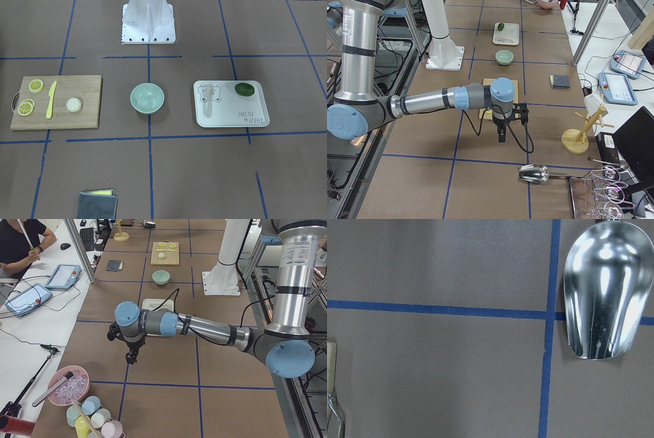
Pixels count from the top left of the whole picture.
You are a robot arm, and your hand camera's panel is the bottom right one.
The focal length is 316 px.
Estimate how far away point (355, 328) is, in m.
0.40
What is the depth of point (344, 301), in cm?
39.8
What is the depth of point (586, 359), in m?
0.38
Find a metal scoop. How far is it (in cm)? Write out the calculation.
Position in the image: (606, 291)
Endpoints: (580, 357), (625, 221)
Size in pixels = √((625 − 580)² + (357 − 221)²) = 143 px
Real size ≈ 15.7 cm
Distance = focal length × real size ÷ size in pixels = 316 × 15.7 ÷ 143 = 34.7 cm
